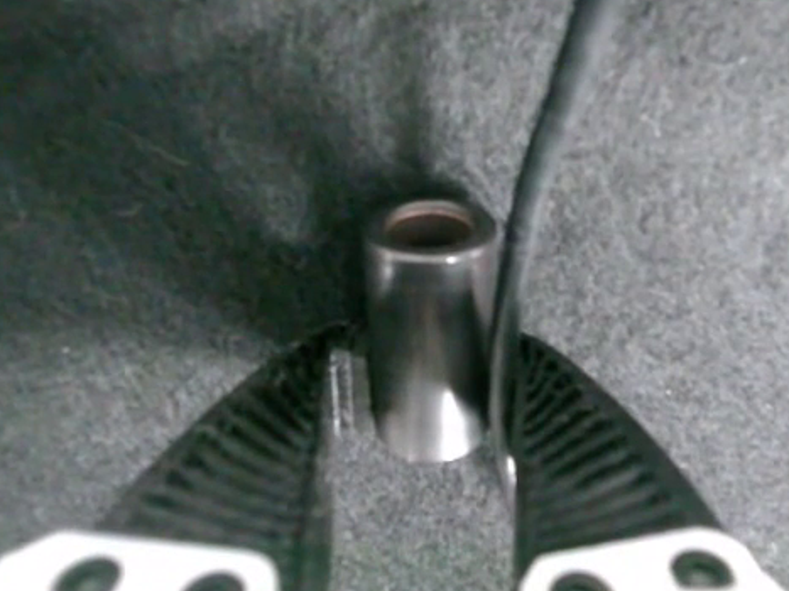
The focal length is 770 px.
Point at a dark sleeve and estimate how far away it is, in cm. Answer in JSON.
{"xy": [431, 319], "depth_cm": 11.5}
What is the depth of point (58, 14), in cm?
13.2
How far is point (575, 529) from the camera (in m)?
0.09
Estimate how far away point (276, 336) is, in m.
0.16
